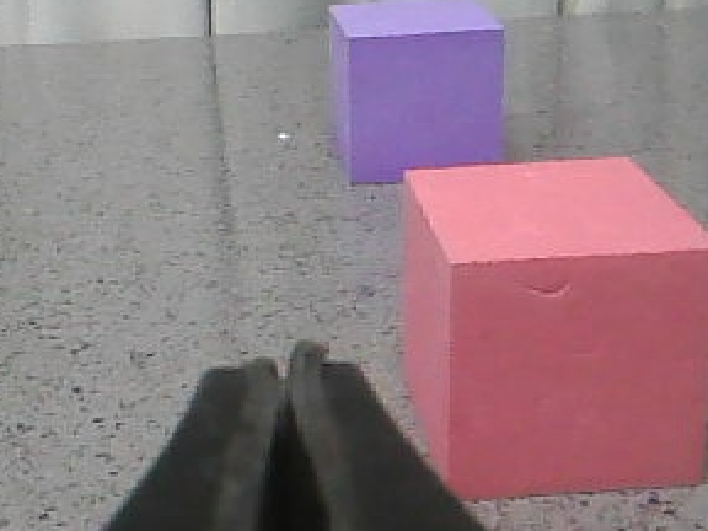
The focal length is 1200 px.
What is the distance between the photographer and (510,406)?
27.5 centimetres

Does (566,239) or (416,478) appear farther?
(566,239)

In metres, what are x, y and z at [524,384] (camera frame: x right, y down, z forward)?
(0.038, 0.026, 0.273)

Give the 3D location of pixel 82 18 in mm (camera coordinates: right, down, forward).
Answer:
(-161, -146, 698)

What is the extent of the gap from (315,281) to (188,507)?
30.1cm

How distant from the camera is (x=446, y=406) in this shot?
0.278 m

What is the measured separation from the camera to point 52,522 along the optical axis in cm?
27.7

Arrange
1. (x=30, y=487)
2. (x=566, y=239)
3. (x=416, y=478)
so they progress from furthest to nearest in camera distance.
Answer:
(x=30, y=487) > (x=566, y=239) > (x=416, y=478)

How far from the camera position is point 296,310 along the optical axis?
0.372 m

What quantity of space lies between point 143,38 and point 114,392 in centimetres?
41.6

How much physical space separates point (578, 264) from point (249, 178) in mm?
238

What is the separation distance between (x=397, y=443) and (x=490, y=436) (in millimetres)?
180

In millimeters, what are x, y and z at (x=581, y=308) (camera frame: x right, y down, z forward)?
(49, 9, 266)

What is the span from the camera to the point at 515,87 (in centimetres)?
58.8

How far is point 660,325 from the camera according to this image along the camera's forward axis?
270 mm

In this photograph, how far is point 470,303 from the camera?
0.866 feet

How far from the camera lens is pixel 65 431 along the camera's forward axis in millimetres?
312

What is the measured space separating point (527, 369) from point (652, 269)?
1.37 inches

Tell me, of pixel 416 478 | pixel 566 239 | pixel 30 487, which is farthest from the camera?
pixel 30 487

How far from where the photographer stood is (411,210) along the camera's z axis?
30.2 cm

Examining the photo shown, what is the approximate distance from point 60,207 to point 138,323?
110 millimetres
